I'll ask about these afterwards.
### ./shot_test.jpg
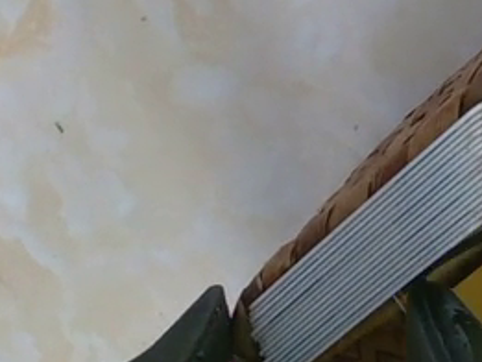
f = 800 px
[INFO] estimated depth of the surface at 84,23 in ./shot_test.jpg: 23 cm
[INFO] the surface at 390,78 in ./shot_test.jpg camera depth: 20 cm
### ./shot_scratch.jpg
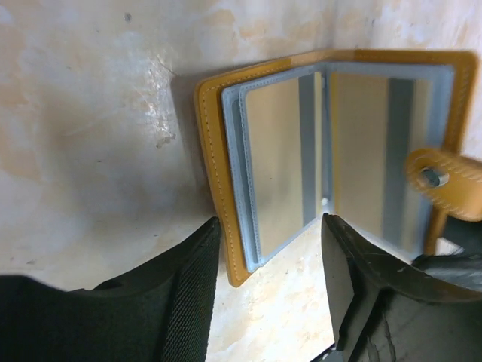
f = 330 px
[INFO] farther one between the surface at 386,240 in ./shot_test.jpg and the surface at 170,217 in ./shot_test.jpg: The surface at 170,217 in ./shot_test.jpg
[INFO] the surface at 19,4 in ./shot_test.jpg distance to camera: 24 cm
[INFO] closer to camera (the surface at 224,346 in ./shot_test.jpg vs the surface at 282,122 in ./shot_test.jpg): The surface at 224,346 in ./shot_test.jpg
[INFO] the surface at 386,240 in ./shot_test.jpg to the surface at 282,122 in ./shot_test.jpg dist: 9 cm
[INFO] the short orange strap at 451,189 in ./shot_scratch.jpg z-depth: 12 cm
